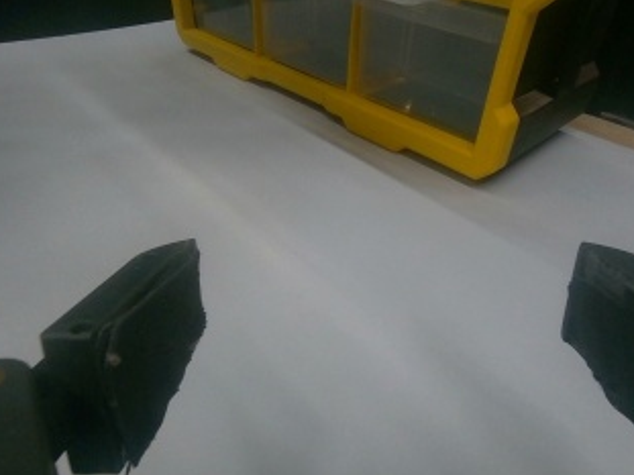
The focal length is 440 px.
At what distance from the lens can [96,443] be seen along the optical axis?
6.7 centimetres

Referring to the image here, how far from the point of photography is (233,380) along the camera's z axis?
0.591ft

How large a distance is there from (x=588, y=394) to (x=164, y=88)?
40.5 cm

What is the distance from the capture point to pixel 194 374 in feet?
0.598

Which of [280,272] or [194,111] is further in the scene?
[194,111]

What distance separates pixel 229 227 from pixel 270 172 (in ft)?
0.212

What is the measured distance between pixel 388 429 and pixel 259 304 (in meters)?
0.082

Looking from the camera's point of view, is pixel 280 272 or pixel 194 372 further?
pixel 280 272

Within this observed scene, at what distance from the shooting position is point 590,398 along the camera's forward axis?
0.173 metres

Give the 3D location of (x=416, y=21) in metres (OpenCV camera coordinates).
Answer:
(0.062, -0.134, 0.272)

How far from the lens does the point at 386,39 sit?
0.306 metres

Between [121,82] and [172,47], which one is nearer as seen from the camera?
[121,82]

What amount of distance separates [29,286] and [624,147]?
0.415m

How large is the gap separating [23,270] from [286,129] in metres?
0.205

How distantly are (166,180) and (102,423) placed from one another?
24.9 cm

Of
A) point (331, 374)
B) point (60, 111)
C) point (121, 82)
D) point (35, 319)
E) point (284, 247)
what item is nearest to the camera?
point (331, 374)

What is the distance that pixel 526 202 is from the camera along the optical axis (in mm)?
280

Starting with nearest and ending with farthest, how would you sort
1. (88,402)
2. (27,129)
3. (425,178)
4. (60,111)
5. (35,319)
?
(88,402), (35,319), (425,178), (27,129), (60,111)

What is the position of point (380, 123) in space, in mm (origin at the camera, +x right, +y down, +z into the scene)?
(47, -84, 324)

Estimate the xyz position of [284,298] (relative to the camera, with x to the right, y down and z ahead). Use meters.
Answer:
(-0.015, 0.030, 0.215)

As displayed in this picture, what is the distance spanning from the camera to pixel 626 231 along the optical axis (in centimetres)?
25.8

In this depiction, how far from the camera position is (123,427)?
67mm

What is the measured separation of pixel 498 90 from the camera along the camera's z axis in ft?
0.818
